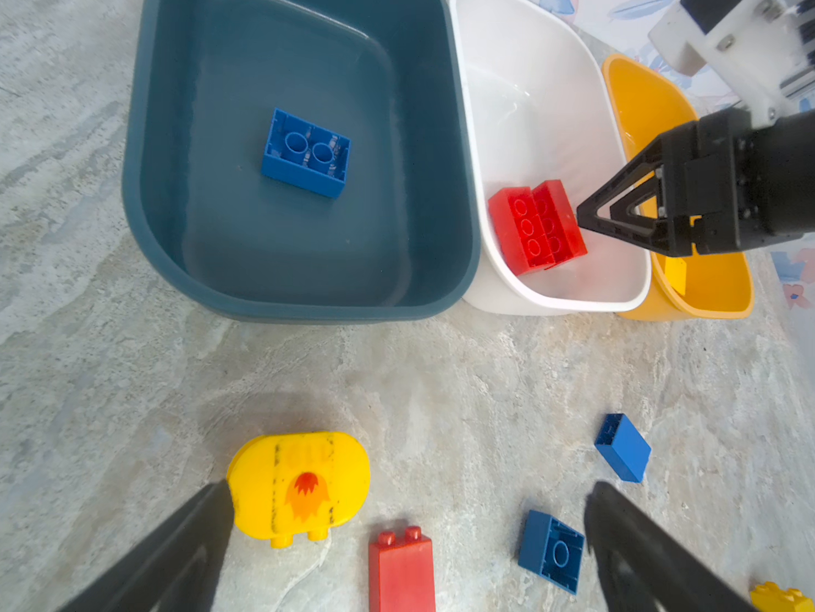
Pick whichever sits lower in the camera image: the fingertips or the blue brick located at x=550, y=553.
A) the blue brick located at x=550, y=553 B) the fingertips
A
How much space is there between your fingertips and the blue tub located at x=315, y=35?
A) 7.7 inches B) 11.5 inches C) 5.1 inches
B
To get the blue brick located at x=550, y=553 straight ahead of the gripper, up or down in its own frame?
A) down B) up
A
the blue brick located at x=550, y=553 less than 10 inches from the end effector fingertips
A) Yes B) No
A
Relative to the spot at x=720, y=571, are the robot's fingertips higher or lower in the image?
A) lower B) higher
B
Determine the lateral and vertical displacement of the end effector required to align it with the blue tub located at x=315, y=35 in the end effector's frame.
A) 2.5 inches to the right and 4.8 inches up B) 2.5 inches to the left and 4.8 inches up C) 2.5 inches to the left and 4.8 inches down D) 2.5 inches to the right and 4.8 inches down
B
